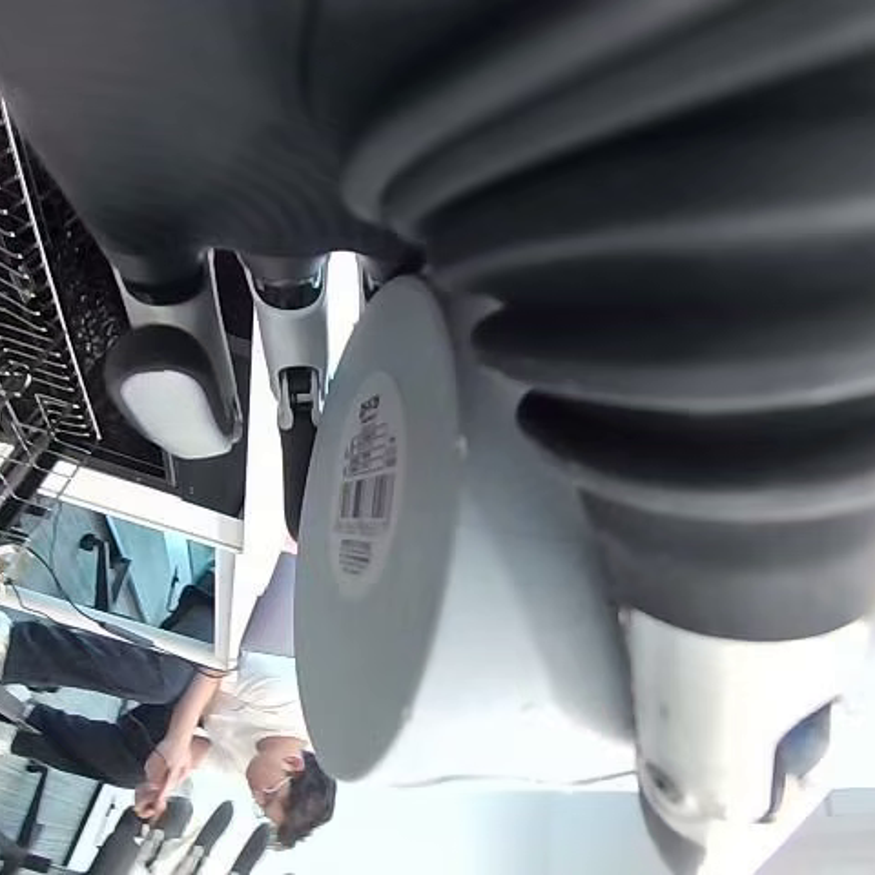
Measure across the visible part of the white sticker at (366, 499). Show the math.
Real size ≈ 4.0 cm
Edges: (356, 594), (380, 373)
Size in the image = √((380 − 356)² + (594 − 373)²) = 222 px
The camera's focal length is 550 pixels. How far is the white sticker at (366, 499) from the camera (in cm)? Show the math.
Depth = focal length × real size / size in the image = 550 × 4.0 / 222 = 9.9 cm
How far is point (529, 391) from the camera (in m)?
0.065
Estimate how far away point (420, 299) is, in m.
0.085
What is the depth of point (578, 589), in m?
0.074
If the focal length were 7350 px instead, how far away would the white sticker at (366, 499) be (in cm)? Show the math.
Depth = focal length × real size / size in the image = 7350 × 4.0 / 222 = 132.4 cm
